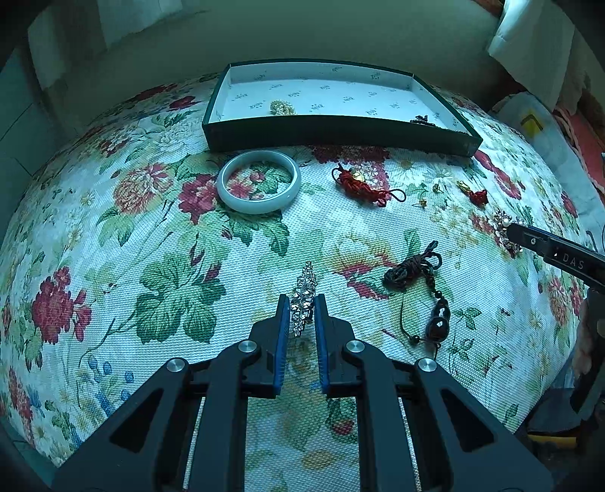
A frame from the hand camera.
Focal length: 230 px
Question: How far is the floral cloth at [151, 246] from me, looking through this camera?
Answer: I'd say 15.5 centimeters.

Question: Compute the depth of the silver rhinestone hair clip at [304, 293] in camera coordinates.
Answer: I'd estimate 12.9 centimeters.

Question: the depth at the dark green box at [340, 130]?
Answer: Its depth is about 20.5 centimeters.

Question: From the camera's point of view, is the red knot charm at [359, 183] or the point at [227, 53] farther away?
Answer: That would be the point at [227, 53].

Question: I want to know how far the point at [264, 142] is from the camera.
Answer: The depth is 20.7 centimeters.

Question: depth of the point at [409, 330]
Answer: Looks like 13.6 centimeters.

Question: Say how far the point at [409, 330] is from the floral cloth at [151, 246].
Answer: approx 19.8 centimeters

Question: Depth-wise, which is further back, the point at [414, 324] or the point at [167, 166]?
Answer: The point at [167, 166], by depth.

